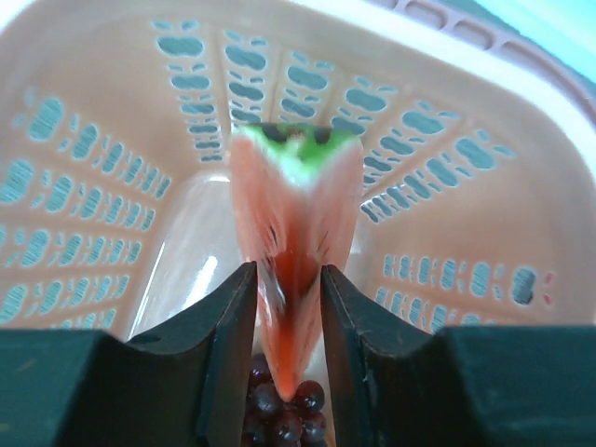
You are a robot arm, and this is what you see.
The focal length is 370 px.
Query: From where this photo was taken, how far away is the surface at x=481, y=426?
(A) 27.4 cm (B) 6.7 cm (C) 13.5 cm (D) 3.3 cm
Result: D
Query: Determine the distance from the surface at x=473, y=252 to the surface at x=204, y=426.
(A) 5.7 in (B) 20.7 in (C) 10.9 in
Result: A
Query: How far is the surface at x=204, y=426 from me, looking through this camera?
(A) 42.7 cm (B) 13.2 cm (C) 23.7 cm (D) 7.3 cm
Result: D
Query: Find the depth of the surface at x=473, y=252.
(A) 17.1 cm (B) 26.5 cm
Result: A
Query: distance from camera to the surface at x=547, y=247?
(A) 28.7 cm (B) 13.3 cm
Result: B
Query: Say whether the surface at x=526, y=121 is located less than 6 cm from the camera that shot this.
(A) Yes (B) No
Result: B
